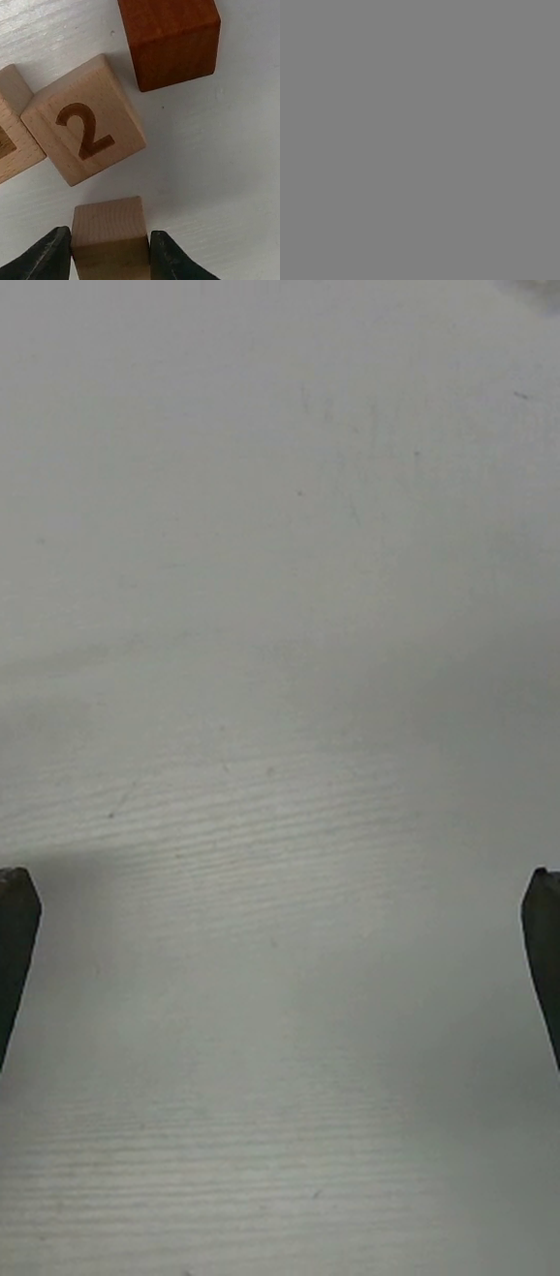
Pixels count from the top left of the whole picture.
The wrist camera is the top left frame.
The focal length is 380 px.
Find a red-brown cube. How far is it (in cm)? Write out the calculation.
Position in the image: (168, 21)
Edges: (126, 35), (217, 10)
Size in pixels = √((217 - 126)² + (35 - 10)²) = 94 px
Physical size ≈ 2.9 cm
Distance from the camera = focal length × physical size / size in pixels = 380 × 2.9 / 94 = 11.7 cm
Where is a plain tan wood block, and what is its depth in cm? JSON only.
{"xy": [110, 251], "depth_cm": 14.2}
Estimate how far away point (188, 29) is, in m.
0.12
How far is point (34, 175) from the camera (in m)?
0.16
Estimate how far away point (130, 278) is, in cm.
14.9
